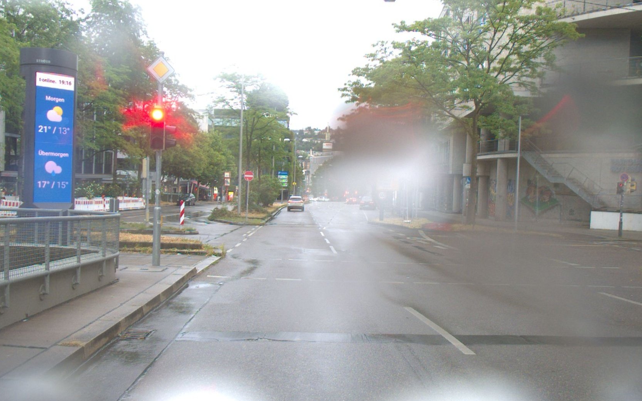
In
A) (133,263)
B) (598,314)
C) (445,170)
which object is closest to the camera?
(598,314)

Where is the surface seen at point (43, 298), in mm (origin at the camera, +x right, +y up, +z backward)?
(-3278, -1103, -7278)

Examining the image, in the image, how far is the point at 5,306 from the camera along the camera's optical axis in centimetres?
636

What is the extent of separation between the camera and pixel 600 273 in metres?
14.7

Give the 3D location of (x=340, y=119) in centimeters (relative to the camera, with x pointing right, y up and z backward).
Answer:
(149, 592, -4730)

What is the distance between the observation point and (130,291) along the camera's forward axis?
925 centimetres

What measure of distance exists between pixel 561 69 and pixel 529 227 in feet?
29.1

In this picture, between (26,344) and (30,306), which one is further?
(30,306)

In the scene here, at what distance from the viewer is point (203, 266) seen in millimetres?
13904

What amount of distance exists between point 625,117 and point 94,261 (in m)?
47.2

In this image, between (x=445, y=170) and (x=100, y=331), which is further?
(x=445, y=170)

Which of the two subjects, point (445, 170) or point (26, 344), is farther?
point (445, 170)

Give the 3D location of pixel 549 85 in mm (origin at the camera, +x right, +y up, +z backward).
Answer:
(15391, 7361, -41965)

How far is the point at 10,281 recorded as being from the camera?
6400mm

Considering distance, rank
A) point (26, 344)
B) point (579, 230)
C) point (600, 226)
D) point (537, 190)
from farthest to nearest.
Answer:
1. point (537, 190)
2. point (600, 226)
3. point (579, 230)
4. point (26, 344)

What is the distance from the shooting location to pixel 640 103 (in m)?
44.9

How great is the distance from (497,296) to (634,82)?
32.5 meters

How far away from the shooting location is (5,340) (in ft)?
19.7

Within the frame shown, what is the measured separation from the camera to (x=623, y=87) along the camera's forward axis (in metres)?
39.5

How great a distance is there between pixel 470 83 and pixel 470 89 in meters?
0.28

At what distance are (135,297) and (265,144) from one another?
4833cm

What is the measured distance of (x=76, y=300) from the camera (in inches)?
326

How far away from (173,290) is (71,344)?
4250 millimetres
